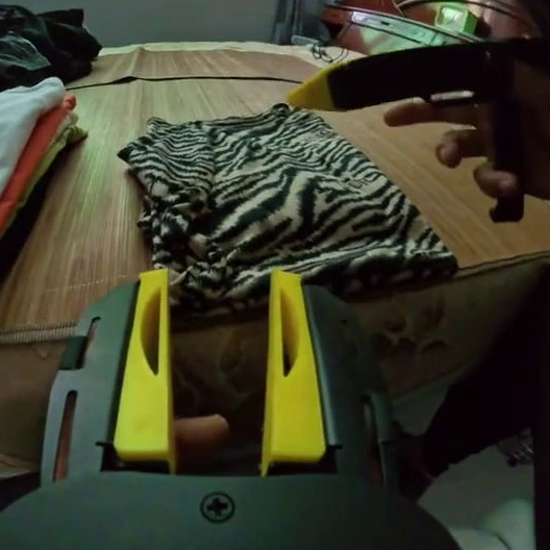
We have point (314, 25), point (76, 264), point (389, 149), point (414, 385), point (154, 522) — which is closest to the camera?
point (154, 522)

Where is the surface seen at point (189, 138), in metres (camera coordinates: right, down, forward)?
(-0.138, -0.234, 0.457)

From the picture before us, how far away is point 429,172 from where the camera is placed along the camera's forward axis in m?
0.652

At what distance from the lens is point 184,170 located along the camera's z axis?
375 millimetres

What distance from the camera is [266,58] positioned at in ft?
4.486

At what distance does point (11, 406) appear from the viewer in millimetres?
212

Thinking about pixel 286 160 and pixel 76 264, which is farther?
pixel 286 160

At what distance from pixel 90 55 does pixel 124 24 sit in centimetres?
153.9

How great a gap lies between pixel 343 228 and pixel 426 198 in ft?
0.977

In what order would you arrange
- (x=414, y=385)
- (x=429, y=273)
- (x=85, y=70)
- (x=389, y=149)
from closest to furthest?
(x=429, y=273), (x=414, y=385), (x=389, y=149), (x=85, y=70)

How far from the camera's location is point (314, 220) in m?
0.360

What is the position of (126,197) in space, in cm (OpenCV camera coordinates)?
(-20.8, -11.3, 37.7)

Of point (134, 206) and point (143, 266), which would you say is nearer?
point (143, 266)

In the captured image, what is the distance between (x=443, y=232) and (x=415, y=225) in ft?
0.353

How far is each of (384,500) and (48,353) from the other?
0.974ft

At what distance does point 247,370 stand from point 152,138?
1.352 feet

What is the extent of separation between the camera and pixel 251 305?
0.292 metres

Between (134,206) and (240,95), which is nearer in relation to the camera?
(134,206)

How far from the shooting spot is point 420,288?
372mm

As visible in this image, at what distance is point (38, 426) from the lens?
22.8cm

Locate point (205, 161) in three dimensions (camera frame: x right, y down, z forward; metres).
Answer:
(-0.092, -0.158, 0.387)

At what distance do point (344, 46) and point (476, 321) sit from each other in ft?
7.794

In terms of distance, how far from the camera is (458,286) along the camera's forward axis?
0.405 meters
